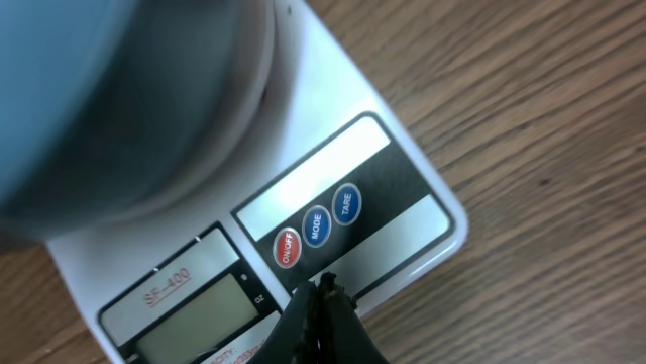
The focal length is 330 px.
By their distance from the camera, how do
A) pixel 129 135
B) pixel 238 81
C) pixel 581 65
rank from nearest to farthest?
pixel 129 135
pixel 238 81
pixel 581 65

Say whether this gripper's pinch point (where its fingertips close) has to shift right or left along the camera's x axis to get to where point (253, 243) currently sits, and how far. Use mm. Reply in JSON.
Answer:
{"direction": "left", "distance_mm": 26}

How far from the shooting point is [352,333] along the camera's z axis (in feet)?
0.211

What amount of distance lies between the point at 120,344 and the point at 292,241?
0.084 metres

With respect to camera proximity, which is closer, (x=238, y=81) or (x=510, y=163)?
(x=238, y=81)

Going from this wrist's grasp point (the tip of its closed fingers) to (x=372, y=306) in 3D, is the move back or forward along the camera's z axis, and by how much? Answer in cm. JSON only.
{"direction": "forward", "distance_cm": 2.9}

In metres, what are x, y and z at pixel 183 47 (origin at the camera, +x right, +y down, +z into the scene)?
(-0.035, -0.034, 0.081)

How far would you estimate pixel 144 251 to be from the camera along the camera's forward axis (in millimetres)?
132

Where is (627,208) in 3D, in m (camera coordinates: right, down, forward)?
(0.115, 0.010, 0.123)

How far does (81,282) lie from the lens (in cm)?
13.6

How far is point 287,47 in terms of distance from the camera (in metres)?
0.129

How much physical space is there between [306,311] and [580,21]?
15.6 centimetres

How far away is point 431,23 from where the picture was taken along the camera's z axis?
14.4cm

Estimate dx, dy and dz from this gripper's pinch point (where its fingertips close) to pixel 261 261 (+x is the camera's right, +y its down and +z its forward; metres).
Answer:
(-0.023, -0.003, 0.032)

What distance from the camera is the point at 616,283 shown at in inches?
4.78

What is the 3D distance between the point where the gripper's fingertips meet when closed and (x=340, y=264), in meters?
0.029

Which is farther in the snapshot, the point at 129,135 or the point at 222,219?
the point at 222,219

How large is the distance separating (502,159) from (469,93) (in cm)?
3.1

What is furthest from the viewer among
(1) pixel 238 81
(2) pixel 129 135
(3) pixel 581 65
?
(3) pixel 581 65

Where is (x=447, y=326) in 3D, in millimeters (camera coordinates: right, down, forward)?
(49, 57, 130)

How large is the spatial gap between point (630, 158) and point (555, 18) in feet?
0.207

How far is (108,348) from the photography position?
134 mm

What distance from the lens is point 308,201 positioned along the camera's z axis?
125mm

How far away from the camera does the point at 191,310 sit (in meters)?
0.130

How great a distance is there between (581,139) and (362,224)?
0.094 m
